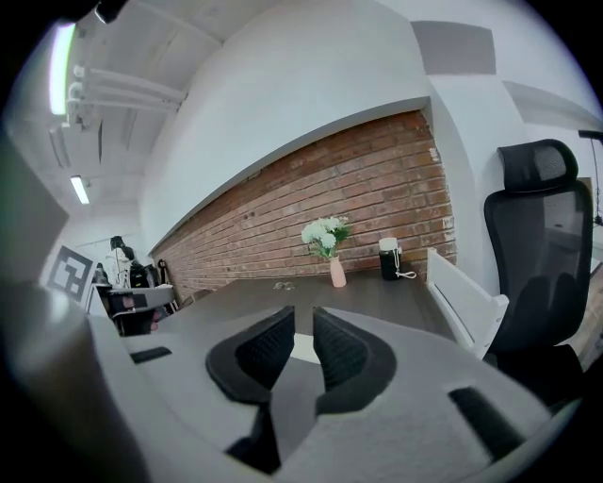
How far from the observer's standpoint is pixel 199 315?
0.57m

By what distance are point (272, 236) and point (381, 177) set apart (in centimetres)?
66.3

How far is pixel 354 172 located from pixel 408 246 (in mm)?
420

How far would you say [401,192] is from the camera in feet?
1.75

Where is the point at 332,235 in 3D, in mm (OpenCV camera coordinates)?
(96, -7, 455)

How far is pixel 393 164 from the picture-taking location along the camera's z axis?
1.712 ft

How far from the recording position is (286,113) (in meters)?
0.53

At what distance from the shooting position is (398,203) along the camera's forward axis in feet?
1.80

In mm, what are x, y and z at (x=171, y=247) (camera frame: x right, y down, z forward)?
(-2057, 158, 1785)

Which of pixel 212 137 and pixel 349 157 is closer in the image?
pixel 349 157

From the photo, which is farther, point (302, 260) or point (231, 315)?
point (302, 260)

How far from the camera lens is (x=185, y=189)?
40.44 inches

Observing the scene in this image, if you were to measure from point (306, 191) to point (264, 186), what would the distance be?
28.4cm

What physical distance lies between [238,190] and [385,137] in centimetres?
91.9

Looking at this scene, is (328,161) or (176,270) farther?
(176,270)

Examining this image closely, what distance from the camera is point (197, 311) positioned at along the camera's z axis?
61.7cm

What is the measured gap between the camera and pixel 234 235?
1022 millimetres
